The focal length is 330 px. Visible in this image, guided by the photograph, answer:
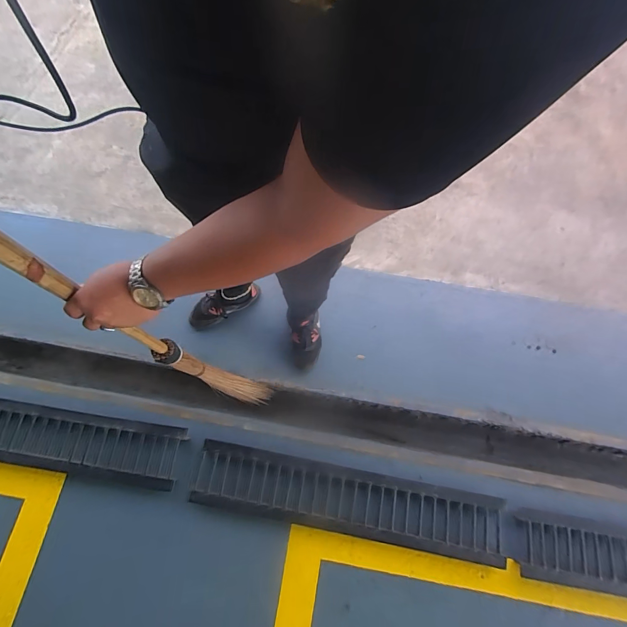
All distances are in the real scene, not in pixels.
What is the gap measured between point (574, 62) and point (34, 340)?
1582 millimetres

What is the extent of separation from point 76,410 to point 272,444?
0.681m

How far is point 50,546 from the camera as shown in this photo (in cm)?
105.6

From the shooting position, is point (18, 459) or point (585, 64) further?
point (18, 459)

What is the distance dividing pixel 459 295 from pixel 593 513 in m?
0.814

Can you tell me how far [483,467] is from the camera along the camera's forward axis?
1.126 meters

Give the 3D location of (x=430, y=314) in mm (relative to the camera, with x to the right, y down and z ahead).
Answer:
(463, 2, 1309)

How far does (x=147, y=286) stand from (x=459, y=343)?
3.797 feet

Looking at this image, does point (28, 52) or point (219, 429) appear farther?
point (28, 52)

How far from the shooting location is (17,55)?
1.554 m

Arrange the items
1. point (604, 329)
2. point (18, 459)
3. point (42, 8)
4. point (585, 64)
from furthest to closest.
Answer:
1. point (42, 8)
2. point (604, 329)
3. point (18, 459)
4. point (585, 64)

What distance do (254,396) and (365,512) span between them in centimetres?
51.7

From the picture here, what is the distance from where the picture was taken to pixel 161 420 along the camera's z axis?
1124 millimetres

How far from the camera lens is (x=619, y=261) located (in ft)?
4.515

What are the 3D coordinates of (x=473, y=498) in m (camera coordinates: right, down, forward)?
(0.503, 0.583, 1.044)

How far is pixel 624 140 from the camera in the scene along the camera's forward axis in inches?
65.74

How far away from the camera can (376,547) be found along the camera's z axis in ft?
3.307

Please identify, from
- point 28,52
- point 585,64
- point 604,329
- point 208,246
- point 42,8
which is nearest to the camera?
point 585,64

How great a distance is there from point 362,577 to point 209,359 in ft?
2.786

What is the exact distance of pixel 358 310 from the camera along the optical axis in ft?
4.210

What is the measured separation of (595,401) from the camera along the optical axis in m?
1.169

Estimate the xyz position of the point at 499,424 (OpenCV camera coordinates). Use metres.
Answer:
(0.647, 0.385, 1.154)

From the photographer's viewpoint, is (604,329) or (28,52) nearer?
(604,329)
